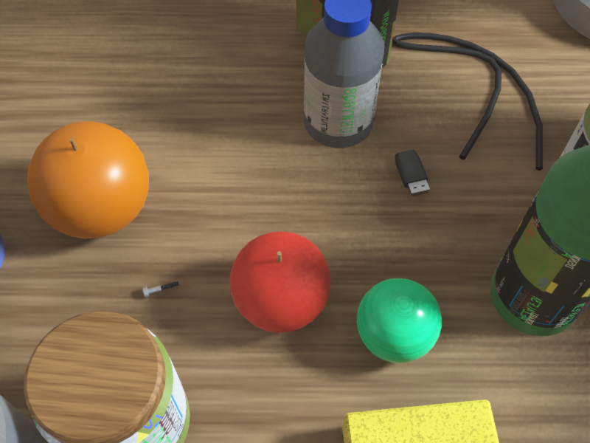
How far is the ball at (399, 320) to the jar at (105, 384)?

About 0.173 meters.

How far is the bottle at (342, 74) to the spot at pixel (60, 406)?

About 0.270 meters.

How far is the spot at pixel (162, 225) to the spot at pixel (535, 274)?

About 0.256 meters.

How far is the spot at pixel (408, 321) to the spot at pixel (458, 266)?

About 0.092 meters.

